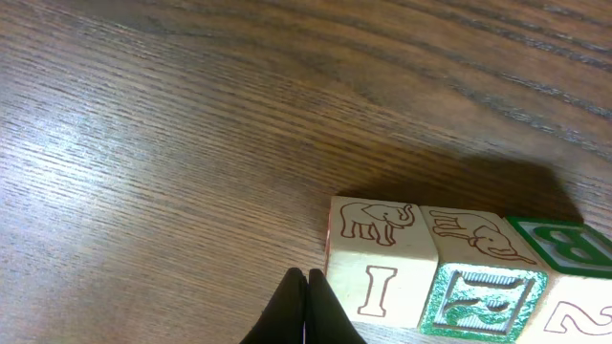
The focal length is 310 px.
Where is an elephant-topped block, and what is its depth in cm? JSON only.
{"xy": [381, 267], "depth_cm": 8.6}
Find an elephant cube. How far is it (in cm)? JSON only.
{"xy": [570, 319], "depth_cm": 8.7}
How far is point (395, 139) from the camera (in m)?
0.10
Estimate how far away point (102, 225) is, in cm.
13.1
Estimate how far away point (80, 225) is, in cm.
13.2
